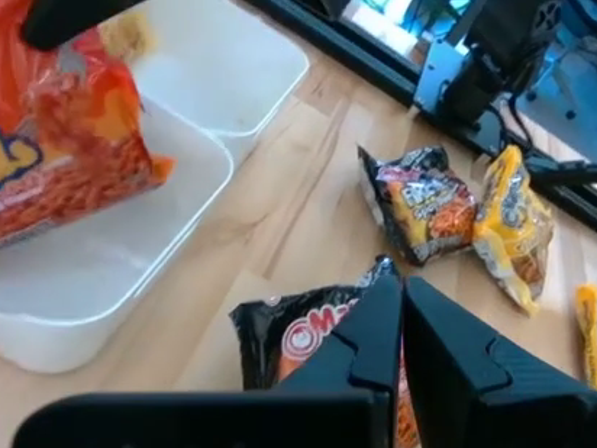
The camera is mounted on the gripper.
The actual distance between the surface at [97, 186] and the surface at [368, 218] is close to 24.0 centimeters.
The actual distance between the surface at [77, 139] and the surface at [183, 218] is close to 11.2 centimeters.
The actual distance between the surface at [9, 428] and the surface at [219, 89] is close to 29.2 centimeters.
The scene depth at the surface at [9, 428] is 24.2 centimeters.
From the camera's viewpoint, the farther of the surface at [219, 89] and the surface at [97, 186] is the surface at [219, 89].
